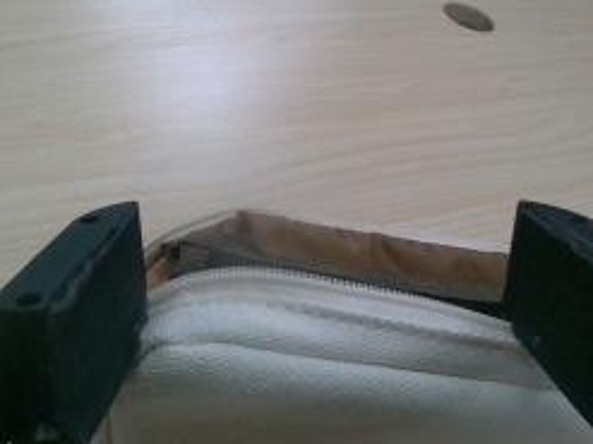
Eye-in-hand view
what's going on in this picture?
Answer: a pale fabric pouch with its zipper open and a brownish lining sits between two dark gripper fingers on a light wood-grain table.
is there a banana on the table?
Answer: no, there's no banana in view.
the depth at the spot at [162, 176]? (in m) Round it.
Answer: 0.25 m
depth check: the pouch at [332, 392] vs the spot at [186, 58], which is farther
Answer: the spot at [186, 58]
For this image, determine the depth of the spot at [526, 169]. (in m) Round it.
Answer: 0.34 m
